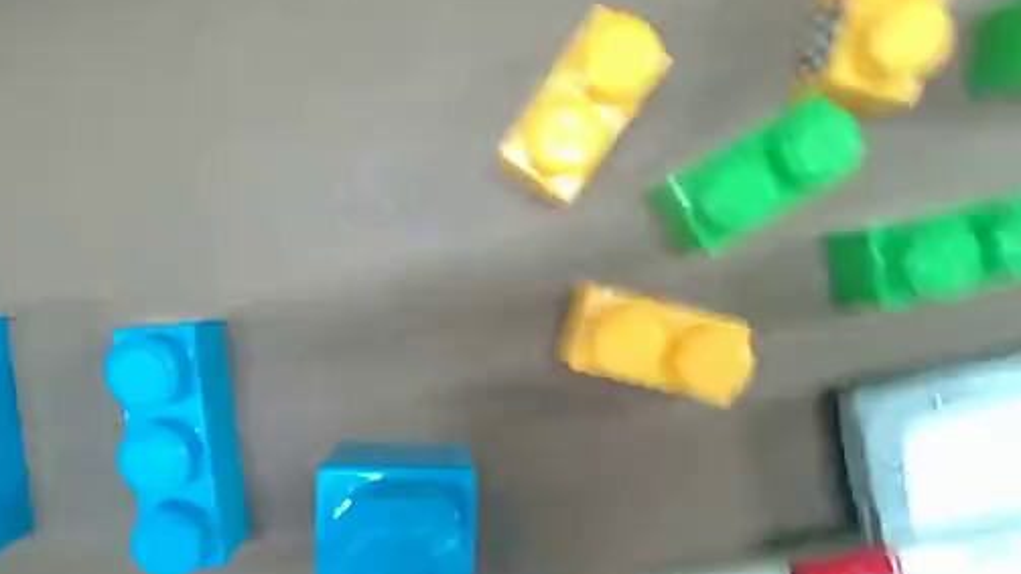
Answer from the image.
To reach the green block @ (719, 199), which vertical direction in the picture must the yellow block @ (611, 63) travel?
down
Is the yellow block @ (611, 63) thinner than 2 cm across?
no
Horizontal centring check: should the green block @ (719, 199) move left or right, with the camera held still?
left
